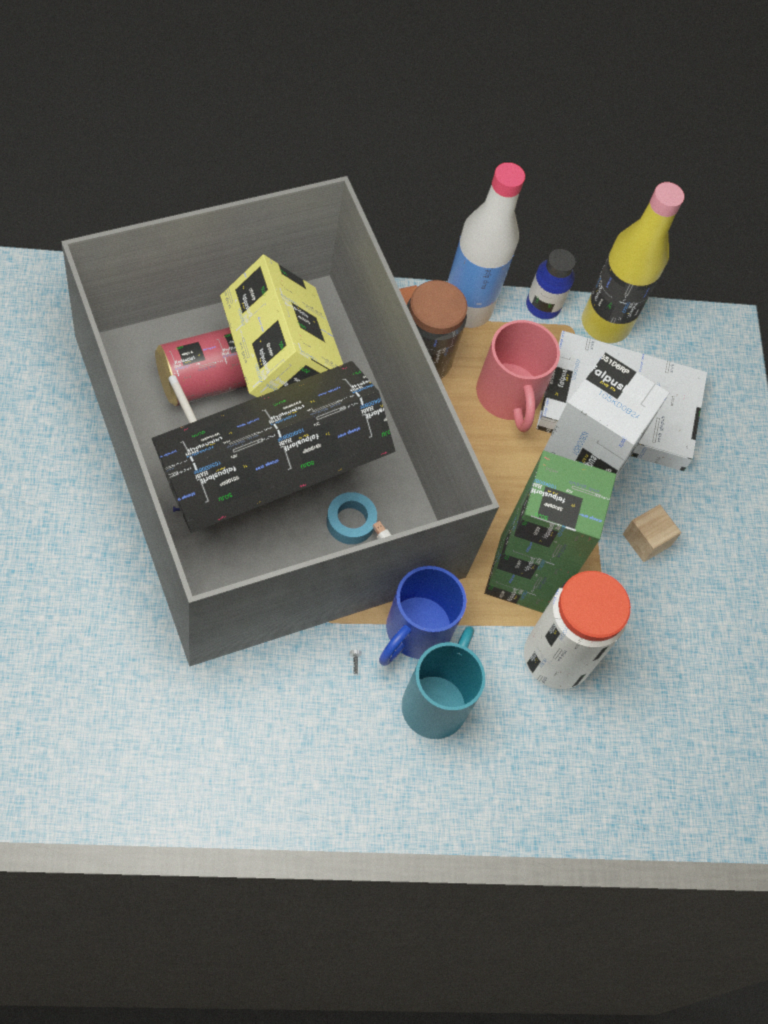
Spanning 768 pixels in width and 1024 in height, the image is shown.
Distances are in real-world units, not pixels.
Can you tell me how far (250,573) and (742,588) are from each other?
524mm

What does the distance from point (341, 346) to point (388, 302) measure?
0.14 metres

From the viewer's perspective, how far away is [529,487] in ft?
4.16

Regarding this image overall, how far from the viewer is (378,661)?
4.425 ft

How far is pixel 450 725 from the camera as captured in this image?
1.28 m

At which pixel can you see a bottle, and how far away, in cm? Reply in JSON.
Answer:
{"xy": [551, 285], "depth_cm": 150.0}

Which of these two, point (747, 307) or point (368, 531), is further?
point (747, 307)

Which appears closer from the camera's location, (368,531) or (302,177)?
(368,531)

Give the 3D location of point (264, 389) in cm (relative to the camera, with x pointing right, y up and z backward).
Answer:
(-11.5, 11.8, -129.6)

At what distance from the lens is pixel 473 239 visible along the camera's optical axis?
1.41 metres

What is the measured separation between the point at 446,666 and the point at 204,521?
279mm

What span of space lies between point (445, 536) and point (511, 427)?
0.865ft

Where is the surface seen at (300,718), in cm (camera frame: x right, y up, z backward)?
(-8.2, -20.2, -131.3)

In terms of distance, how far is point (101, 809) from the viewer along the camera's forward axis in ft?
4.10

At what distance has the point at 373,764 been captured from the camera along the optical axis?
1302 millimetres

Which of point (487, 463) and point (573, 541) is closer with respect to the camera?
point (573, 541)

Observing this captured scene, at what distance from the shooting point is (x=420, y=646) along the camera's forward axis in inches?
52.07

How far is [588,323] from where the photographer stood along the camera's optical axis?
1544mm
